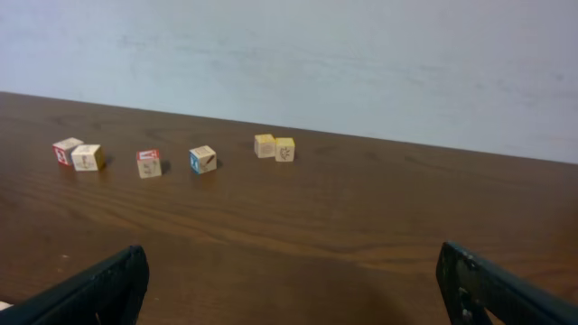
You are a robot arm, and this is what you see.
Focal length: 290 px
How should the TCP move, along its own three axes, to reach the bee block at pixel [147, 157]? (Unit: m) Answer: left by 0.198 m, down by 0.095 m, forward by 0.305 m
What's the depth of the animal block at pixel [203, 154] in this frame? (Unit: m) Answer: 0.431 m
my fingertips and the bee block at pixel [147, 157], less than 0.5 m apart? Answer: yes
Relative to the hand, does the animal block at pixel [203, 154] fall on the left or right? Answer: left
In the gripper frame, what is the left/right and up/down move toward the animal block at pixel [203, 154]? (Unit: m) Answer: left by 0.124 m, down by 0.099 m
